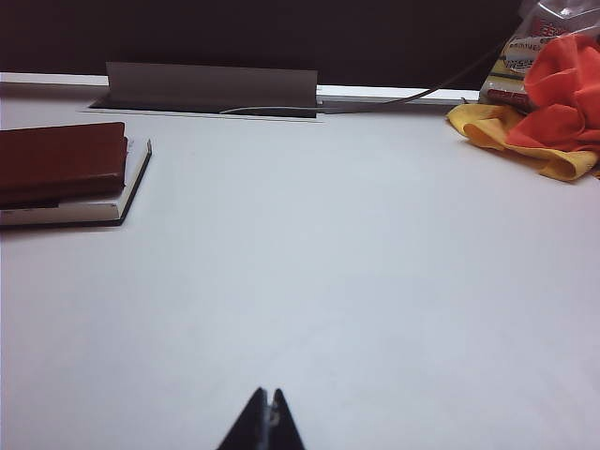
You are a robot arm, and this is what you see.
[request] What distance separates the spot at pixel [23, 263] from the camera?
[reply] 352mm
[request] Which is farther from the spot the photo was taken from, the spot at pixel [223, 366] or the spot at pixel [366, 200]?
[reply] the spot at pixel [366, 200]
[request] Is the spot at pixel [110, 288] nearer to the camera than the spot at pixel [94, 427], or the other way round?
[reply] the spot at pixel [94, 427]
[request] Camera-to-spot at pixel [564, 292] range?
[reply] 343mm
[request] How long would a straight line from the spot at pixel [23, 263] to the spot at pixel [223, 366] be?
[reply] 205mm
[request] Where along the depth axis is the spot at pixel [158, 224], counting from the camera?
[reply] 409mm
[request] Report the point-to-point distance between the spot at pixel [94, 427] and the spot at pixel [366, 200].
[reply] 322mm
[request] Can you measure the spot at pixel [158, 224] to the spot at pixel [564, 292]?
[reply] 358mm
